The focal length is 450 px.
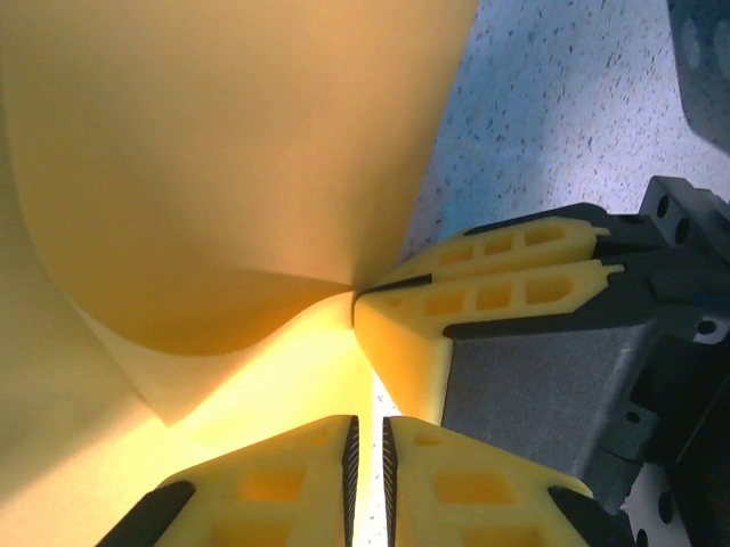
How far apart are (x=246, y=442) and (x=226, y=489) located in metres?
0.057

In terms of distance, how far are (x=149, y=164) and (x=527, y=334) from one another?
76 millimetres

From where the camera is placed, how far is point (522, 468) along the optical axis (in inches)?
2.63

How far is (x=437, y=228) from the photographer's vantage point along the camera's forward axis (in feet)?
0.458

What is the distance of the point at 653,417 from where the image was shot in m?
0.093

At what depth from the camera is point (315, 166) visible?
10.1 centimetres

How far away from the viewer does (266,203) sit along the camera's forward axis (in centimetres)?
9.6

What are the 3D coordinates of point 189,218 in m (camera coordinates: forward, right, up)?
(0.086, -0.034, 0.011)

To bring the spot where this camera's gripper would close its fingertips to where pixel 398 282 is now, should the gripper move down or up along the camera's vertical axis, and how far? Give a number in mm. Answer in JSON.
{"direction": "up", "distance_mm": 32}

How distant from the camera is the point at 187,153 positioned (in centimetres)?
8.1

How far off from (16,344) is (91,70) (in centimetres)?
4.7

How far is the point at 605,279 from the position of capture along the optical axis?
0.296 ft

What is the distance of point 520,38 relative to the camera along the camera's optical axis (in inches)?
5.31

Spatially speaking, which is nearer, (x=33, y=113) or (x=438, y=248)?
(x=33, y=113)

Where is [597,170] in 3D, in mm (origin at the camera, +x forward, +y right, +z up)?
(207, 109, 48)

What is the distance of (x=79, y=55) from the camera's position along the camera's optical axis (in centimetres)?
6.6

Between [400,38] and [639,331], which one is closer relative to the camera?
[639,331]

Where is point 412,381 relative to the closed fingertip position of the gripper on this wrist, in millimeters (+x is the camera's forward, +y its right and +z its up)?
(11, 10, 9)

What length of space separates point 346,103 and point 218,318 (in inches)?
2.21

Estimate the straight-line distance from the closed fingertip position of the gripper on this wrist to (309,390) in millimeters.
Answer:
38

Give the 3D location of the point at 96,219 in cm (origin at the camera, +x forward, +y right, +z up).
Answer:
(7.5, -4.6, 0.9)

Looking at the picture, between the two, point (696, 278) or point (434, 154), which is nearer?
point (696, 278)

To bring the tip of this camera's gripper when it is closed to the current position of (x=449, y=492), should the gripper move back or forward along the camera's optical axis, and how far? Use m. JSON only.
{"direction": "back", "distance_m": 0.023}

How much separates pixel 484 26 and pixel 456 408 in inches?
4.02

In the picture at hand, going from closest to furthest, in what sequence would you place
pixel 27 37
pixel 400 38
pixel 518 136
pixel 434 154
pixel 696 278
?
pixel 27 37 < pixel 696 278 < pixel 400 38 < pixel 434 154 < pixel 518 136

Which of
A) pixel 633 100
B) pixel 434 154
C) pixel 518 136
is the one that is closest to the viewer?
pixel 434 154

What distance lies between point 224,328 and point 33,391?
0.118 feet
